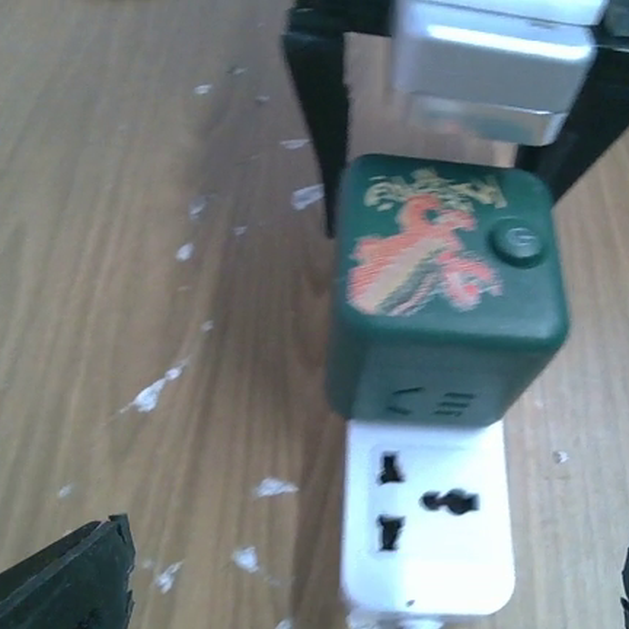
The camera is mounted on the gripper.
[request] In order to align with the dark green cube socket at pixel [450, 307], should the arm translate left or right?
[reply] right
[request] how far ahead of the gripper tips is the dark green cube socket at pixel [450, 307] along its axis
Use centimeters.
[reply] 5.0 cm
